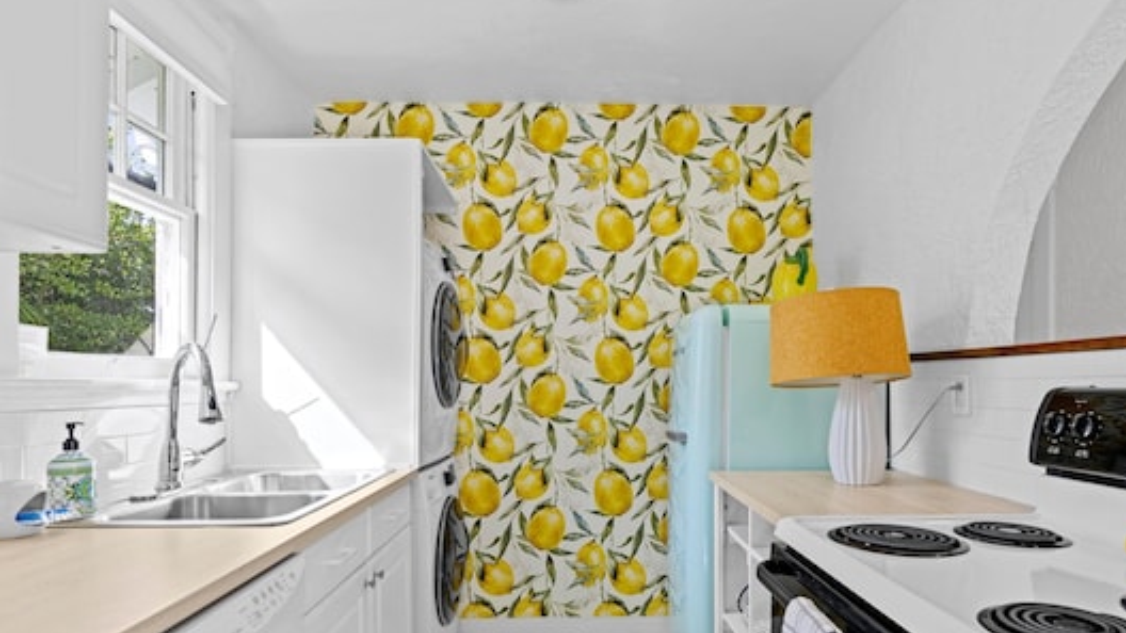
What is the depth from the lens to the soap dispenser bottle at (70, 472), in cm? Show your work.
Edges: (69, 421), (69, 521)
True size across the view: about 21.9 cm
Size in pixels = 521 - 421 = 100 px
Focal length: about 770 px
Depth = focal length * true size / size in pixels = 770 * 21.9 / 100 = 168.6 cm
